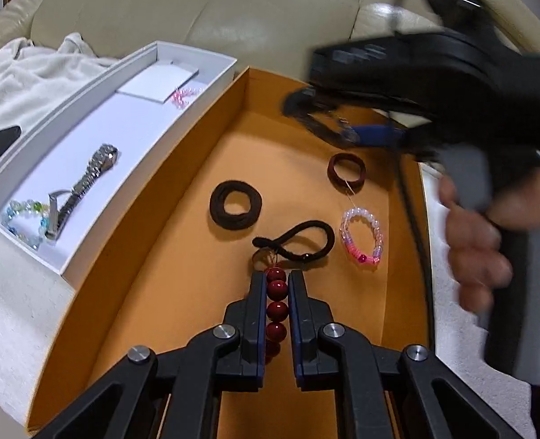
* **camera depth of the orange cardboard tray at (166, 240):** 197 millimetres
* **the white box at (64, 209) z distance from camera:** 177 millimetres
* **deeper object, the spot at (227, 294) vs the spot at (242, 43):** the spot at (242, 43)
* **the spot at (173, 170) range from camera:** 186 millimetres
* **larger camera distance the spot at (309, 200) or the spot at (419, 96):** the spot at (309, 200)
* **the spot at (190, 179) z-depth:** 229 millimetres
